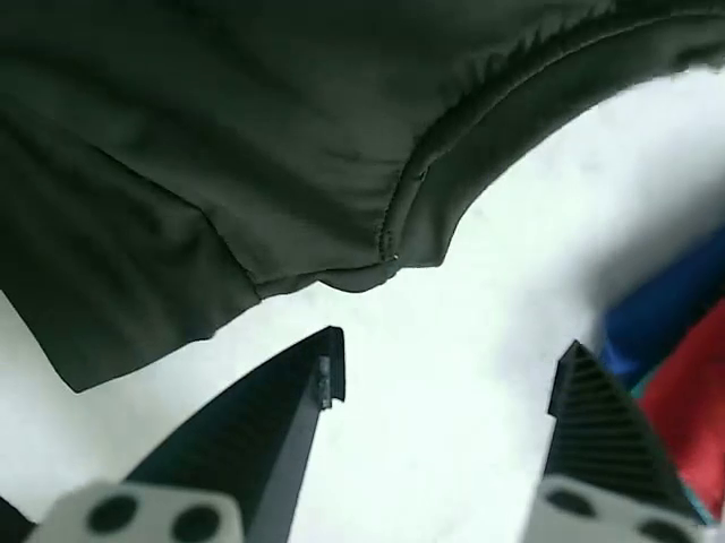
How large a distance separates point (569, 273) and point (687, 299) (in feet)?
0.134

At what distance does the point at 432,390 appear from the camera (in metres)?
0.211

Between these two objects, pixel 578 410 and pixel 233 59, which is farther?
pixel 233 59

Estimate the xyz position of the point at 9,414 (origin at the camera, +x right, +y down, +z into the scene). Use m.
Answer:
(-0.153, 0.060, 0.214)

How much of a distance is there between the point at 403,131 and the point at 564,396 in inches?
4.04

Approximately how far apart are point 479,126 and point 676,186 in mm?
73

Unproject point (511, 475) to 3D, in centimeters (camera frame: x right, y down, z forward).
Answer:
(6.1, 9.0, 22.7)

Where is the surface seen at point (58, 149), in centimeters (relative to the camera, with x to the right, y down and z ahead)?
(-10.6, -4.1, 17.3)

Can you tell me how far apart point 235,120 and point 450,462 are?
16.5cm

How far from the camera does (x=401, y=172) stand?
17.7cm

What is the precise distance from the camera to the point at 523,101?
0.551ft

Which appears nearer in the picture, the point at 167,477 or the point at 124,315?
the point at 167,477

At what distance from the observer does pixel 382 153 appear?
0.174 m

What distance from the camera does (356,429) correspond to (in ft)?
0.714

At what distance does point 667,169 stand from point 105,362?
0.221 meters

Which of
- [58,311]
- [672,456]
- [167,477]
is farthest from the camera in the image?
[58,311]

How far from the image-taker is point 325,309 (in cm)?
19.7

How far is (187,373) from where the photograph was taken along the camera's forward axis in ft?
0.679

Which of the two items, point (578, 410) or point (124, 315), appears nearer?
point (578, 410)

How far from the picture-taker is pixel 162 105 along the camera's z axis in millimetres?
168

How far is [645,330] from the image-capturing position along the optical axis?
7.34 inches

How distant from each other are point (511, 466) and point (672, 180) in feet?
0.438

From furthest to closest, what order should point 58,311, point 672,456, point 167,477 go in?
point 58,311 → point 672,456 → point 167,477
